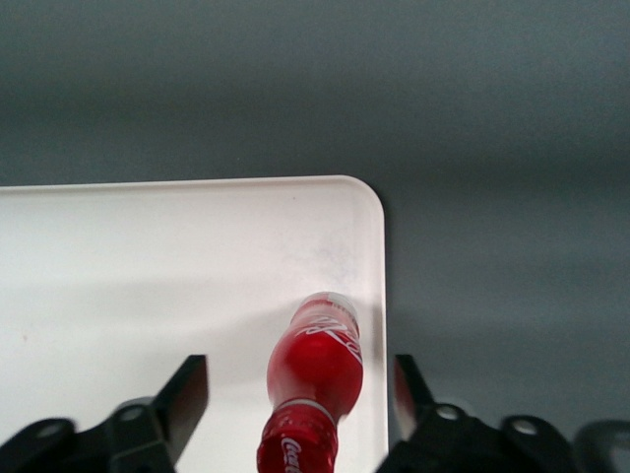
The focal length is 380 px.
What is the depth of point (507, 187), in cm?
30.3
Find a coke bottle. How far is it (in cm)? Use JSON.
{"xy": [318, 378], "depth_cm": 17.1}
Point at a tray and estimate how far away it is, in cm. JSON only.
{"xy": [148, 286], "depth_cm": 31.8}
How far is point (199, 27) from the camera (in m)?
0.310
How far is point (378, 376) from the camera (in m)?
0.311
